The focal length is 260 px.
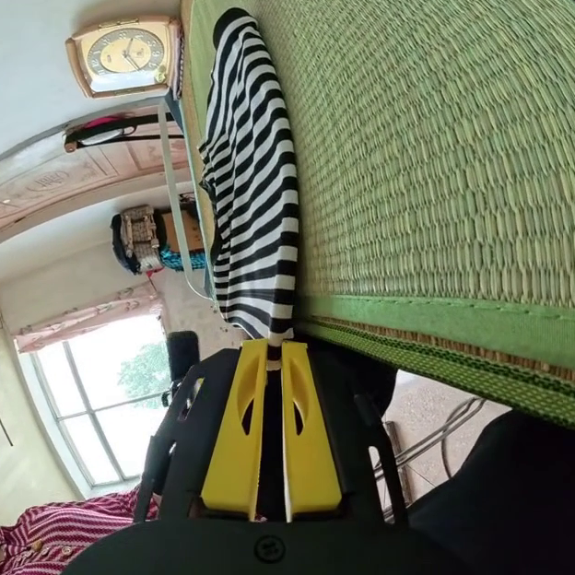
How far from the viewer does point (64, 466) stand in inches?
73.19

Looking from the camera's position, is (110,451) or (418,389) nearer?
(418,389)

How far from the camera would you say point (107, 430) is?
7.569 feet

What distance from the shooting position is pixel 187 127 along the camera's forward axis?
68.6 centimetres

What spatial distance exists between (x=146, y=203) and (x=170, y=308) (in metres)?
1.094

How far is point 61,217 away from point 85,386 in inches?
77.71

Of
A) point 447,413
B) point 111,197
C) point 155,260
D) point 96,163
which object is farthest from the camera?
point 155,260

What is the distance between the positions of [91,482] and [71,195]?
11.377 ft

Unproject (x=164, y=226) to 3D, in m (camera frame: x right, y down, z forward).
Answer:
(-0.932, -0.511, 1.877)

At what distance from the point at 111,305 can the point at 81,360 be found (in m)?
0.851

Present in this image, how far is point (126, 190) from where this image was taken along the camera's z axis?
1.524m

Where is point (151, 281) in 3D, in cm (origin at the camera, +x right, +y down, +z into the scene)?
(-132.6, -10.9, 235.3)

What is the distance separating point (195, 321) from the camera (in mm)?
2537

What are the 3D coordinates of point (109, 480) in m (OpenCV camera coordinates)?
(-2.405, 2.426, 2.240)

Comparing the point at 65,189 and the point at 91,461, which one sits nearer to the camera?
the point at 65,189

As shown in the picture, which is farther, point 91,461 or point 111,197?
point 91,461

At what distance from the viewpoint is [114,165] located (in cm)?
124.7

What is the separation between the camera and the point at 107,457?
226.8 cm

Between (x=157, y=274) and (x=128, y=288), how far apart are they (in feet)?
1.056

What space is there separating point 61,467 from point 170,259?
295.1 centimetres

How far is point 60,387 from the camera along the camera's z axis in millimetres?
2121

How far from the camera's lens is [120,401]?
237.4 centimetres

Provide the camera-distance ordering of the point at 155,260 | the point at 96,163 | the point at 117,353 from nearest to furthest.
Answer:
1. the point at 96,163
2. the point at 155,260
3. the point at 117,353
